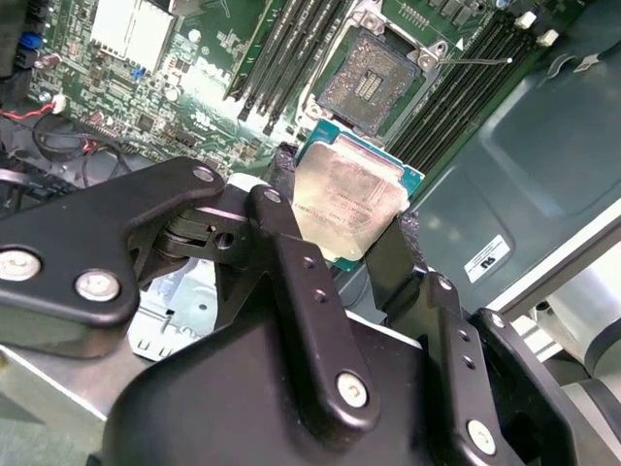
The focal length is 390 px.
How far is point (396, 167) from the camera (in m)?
0.14
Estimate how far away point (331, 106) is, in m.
0.28
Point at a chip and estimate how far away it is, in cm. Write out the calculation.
Location: (374, 77)
Edges: (340, 66), (396, 101)
Apparent span = √((396 − 340)² + (101 − 66)²) = 66 px
Physical span ≈ 4.8 cm
Distance from the camera = focal length × physical span ÷ apparent span = 390 × 4.8 ÷ 66 = 28.4 cm
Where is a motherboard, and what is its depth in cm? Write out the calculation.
Location: (214, 82)
Edges: (30, 87), (512, 87)
Apparent span = 512 − 30 = 482 px
Physical span ≈ 35.7 cm
Distance from the camera = focal length × physical span ÷ apparent span = 390 × 35.7 ÷ 482 = 28.9 cm
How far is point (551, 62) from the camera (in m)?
0.26
